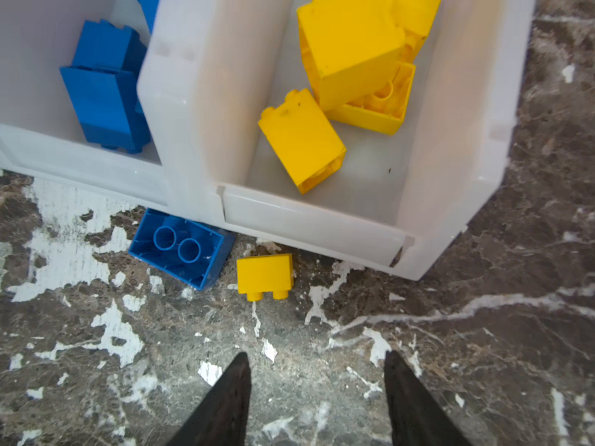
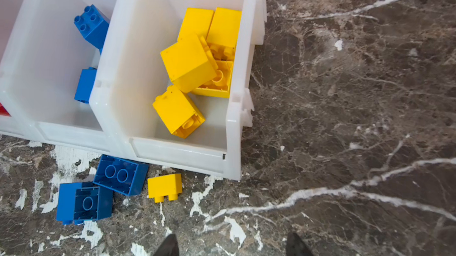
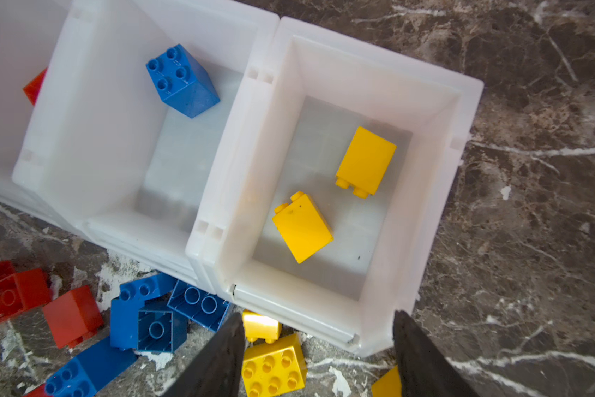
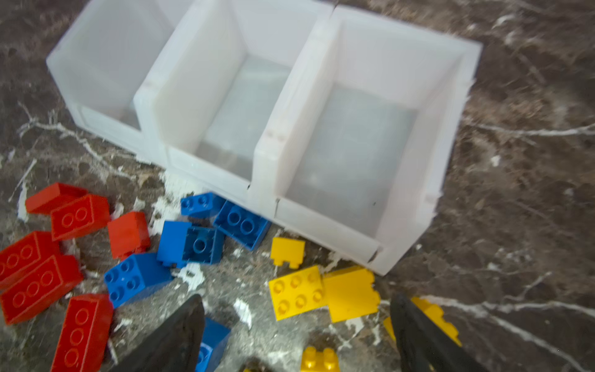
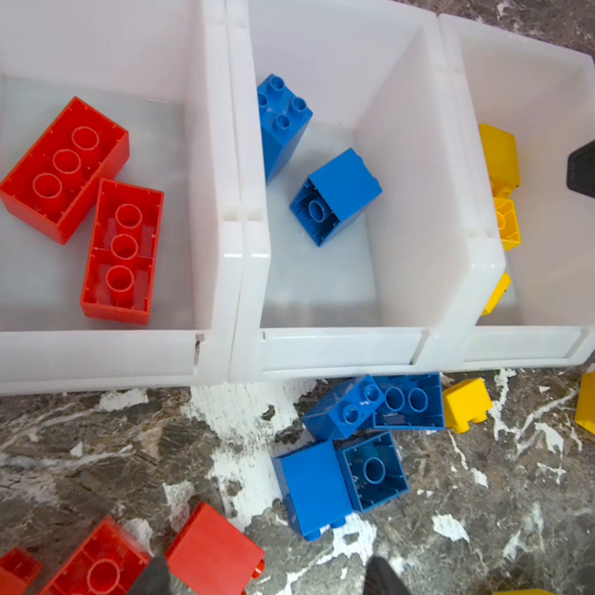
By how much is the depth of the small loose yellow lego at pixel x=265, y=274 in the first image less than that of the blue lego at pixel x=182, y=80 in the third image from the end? 1.2 inches
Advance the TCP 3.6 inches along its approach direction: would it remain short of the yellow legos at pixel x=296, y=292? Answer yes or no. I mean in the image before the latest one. no
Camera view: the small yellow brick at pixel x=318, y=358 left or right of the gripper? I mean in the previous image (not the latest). right
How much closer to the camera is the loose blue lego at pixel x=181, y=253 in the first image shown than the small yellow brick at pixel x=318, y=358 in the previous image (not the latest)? 1.5 inches
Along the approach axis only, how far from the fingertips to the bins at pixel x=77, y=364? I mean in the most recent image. 3.6 inches
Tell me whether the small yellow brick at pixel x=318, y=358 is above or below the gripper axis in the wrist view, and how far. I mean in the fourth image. 4.7 inches down
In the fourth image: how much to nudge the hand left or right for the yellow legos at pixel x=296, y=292 0.1 inches right
